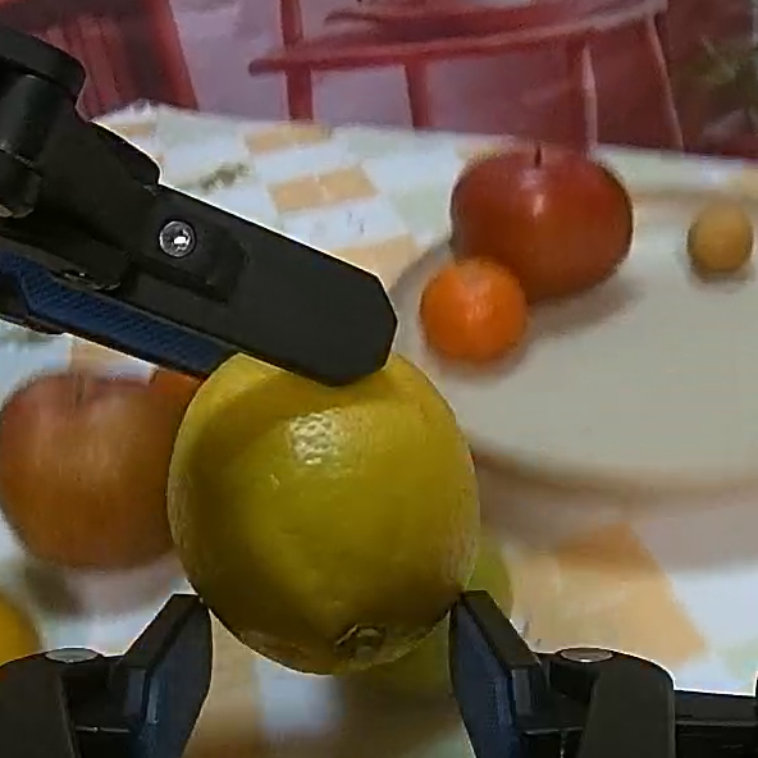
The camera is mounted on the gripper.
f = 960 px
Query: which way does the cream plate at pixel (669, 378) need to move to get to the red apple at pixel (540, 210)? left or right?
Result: left
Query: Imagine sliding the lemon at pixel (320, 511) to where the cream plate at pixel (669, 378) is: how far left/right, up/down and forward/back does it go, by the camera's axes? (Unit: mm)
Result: right by 116 / up by 20 / forward by 186
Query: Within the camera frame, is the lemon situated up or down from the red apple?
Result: down
